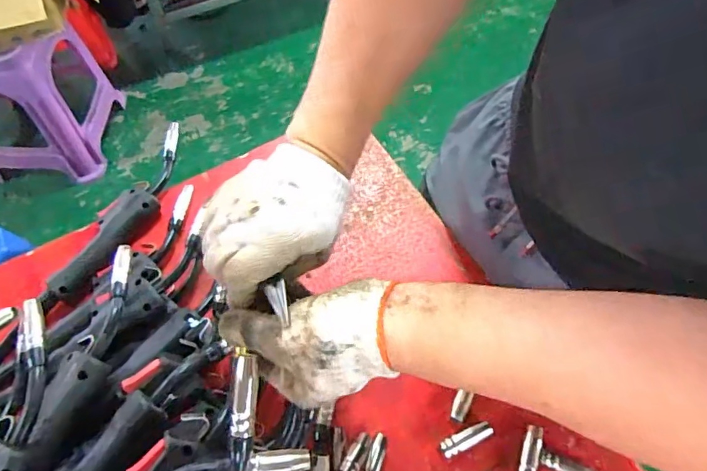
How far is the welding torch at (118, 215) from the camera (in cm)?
61.9
